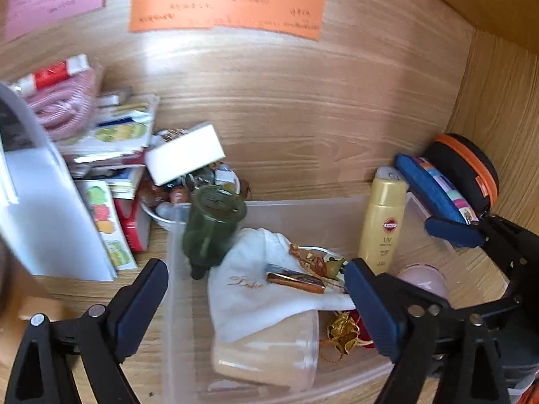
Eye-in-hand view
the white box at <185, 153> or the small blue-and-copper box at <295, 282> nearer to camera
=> The small blue-and-copper box
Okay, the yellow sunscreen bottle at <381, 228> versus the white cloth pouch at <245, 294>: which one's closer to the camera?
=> The white cloth pouch
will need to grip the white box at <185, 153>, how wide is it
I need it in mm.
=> ~34 millimetres
